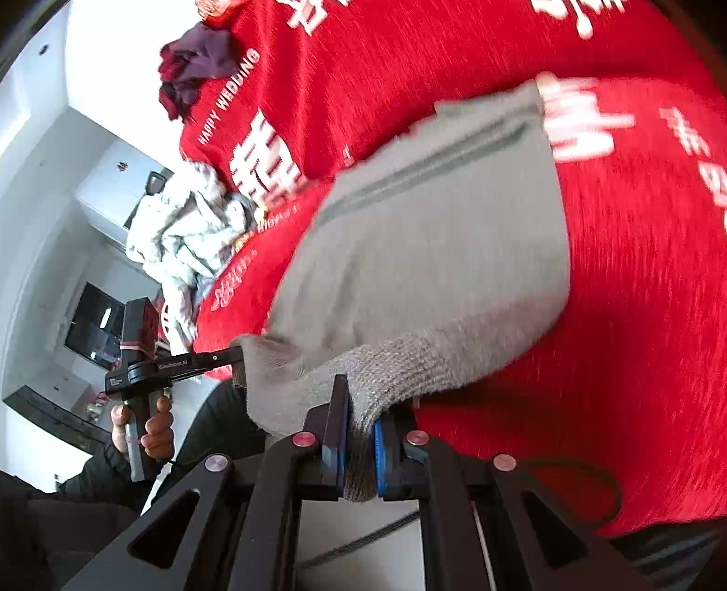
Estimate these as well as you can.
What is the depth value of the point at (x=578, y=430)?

roughly 0.102 m

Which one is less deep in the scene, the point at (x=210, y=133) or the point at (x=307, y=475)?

the point at (x=307, y=475)

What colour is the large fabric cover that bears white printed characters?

The large fabric cover is red.

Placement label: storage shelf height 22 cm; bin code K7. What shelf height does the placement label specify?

22 cm

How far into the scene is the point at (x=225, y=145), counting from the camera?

roughly 0.769 m

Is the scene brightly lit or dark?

The scene is brightly lit.

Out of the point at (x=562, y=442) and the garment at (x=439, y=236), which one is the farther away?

the garment at (x=439, y=236)

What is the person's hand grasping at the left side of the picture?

A black handheld gripper device

